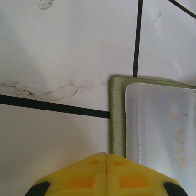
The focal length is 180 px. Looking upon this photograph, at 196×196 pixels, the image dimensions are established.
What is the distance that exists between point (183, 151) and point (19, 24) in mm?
122

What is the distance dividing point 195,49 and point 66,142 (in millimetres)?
138

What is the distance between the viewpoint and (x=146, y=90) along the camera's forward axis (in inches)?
4.34

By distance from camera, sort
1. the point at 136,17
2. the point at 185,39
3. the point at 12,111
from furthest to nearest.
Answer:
the point at 185,39
the point at 136,17
the point at 12,111

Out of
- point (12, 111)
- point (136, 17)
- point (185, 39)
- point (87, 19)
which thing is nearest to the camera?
point (12, 111)

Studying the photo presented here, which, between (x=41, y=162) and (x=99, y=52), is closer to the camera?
(x=41, y=162)

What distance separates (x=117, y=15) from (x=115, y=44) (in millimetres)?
20

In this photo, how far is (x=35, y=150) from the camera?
0.084 m

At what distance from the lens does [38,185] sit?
64 mm

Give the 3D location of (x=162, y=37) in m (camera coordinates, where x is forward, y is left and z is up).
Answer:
(0.136, -0.049, 0.046)

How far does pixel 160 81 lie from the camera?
0.420 ft

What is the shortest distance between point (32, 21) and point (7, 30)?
1.3 centimetres

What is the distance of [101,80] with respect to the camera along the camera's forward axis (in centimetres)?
10.5

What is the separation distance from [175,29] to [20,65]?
0.402ft

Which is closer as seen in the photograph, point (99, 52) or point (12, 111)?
point (12, 111)

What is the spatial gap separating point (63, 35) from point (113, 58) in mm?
33

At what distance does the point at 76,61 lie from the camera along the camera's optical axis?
0.322ft

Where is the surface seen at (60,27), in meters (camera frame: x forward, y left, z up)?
(0.095, 0.020, 0.037)

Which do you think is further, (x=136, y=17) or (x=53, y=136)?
(x=136, y=17)

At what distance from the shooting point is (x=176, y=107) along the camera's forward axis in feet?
0.395

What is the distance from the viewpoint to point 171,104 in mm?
118

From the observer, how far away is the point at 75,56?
0.321 ft

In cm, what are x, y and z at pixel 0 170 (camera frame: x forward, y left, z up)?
(7.6, 4.1, -3.0)
